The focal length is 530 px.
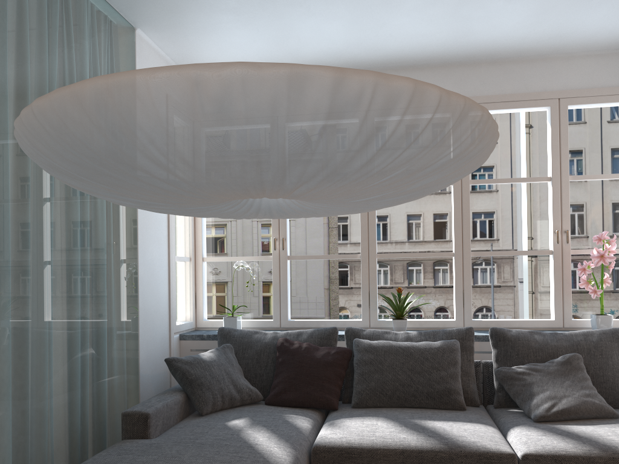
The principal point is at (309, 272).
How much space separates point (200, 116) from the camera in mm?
1107

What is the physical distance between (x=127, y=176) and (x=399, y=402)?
224cm

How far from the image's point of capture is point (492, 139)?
1483 mm

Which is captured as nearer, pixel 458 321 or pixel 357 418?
pixel 357 418

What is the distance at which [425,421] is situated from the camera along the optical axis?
2.84 metres

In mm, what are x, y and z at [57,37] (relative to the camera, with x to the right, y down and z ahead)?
(-1208, -1123, 2559)

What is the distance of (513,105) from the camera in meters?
3.89

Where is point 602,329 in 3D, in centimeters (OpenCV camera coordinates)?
(179, 35, 327)

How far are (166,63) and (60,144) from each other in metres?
2.80

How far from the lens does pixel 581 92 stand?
381 cm

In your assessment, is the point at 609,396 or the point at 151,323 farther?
the point at 151,323

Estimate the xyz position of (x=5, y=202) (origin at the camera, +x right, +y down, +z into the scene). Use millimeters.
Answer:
(-1252, -289, 2204)

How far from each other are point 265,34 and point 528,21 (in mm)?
1655

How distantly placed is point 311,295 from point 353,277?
17.4 ft

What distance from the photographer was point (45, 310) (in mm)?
2443

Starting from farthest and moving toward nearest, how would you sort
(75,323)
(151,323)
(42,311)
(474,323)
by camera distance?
(474,323) → (151,323) → (75,323) → (42,311)

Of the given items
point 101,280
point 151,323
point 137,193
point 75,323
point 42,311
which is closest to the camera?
point 137,193

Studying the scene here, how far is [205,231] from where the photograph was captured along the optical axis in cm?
4120

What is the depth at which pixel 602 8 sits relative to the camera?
317 cm

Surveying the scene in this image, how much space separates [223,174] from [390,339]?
233 cm

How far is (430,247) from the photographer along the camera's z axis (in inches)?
2258

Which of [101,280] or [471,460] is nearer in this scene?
[471,460]

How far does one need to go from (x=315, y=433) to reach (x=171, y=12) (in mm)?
2556
